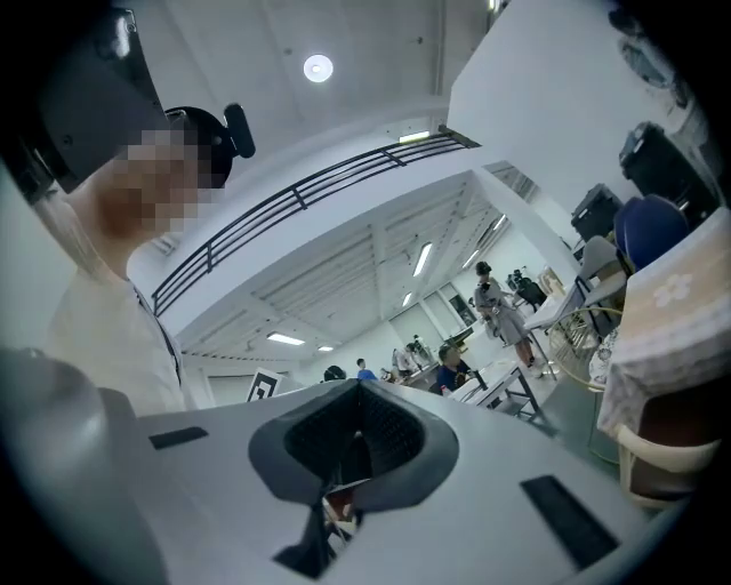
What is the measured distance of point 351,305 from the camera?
397.4 centimetres

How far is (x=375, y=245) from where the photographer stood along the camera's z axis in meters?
2.454

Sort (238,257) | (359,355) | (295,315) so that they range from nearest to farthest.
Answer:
(238,257) → (295,315) → (359,355)

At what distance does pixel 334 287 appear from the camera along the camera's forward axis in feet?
9.732

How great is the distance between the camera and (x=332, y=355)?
201.32 inches

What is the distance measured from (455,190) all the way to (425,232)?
885 mm

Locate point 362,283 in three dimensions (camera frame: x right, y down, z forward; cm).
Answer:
(3.6, -24.3, 339.2)

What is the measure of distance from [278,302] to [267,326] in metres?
0.728

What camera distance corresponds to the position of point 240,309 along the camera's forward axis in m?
2.137

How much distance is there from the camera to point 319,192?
2.016m

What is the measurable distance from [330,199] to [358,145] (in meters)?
2.056

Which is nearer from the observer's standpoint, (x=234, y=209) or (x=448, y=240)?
(x=234, y=209)

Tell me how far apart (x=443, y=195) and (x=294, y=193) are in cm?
220.6

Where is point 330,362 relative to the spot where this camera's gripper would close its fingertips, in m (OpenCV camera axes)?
(-0.914, 1.984, 4.943)

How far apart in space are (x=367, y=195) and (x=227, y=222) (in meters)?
2.410

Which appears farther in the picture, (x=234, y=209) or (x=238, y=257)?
(x=234, y=209)

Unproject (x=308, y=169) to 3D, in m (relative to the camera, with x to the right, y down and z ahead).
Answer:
(-0.896, -2.193, 2.526)

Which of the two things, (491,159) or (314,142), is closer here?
(491,159)

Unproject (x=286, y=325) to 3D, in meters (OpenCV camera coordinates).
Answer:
(-1.454, 0.561, 3.186)

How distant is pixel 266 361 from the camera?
4228mm

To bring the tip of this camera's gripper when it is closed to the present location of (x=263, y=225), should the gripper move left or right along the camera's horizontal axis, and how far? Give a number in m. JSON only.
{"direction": "left", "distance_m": 1.251}

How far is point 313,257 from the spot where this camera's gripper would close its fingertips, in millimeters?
2179

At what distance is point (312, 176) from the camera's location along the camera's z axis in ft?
7.033

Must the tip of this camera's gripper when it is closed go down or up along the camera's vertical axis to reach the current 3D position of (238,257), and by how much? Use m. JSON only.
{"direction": "up", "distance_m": 0.468}

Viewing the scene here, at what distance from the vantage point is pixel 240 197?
8.234ft

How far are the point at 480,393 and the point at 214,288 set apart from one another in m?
2.627

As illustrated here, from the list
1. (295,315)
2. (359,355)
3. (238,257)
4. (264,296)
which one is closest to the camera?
(238,257)
